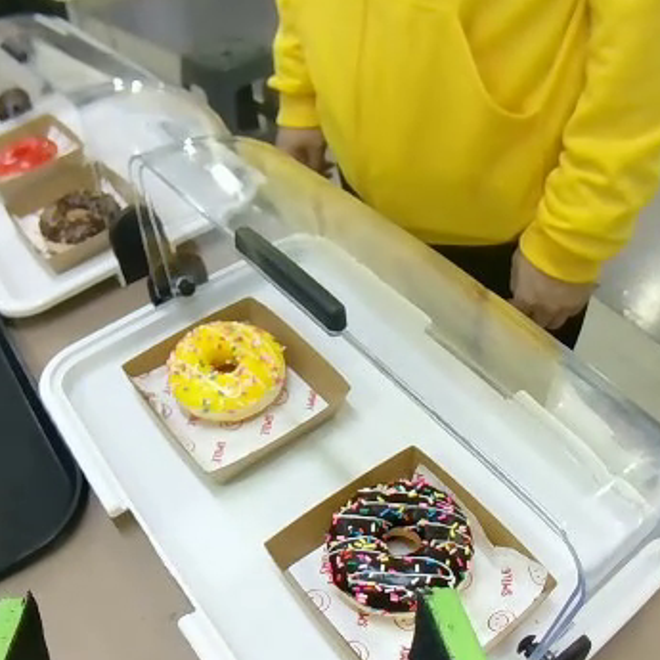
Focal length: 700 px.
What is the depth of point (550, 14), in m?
0.458
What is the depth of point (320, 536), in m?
0.479
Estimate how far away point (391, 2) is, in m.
0.514
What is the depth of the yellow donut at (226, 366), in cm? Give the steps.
Real size ≈ 9.5 cm
Edge pixels: (169, 372), (286, 372)
Size in pixels = 286 - 169 = 117 px
Distance from the camera = focal length × real size / size in pixels = 700 × 9.5 / 117 = 56.8 cm
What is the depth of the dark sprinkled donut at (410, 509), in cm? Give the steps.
Real size ≈ 9.7 cm
Edge pixels: (327, 565), (470, 529)
Size in pixels = √((470 - 327)² + (565 - 529)²) = 147 px
Distance from the camera = focal length × real size / size in pixels = 700 × 9.7 / 147 = 46.2 cm
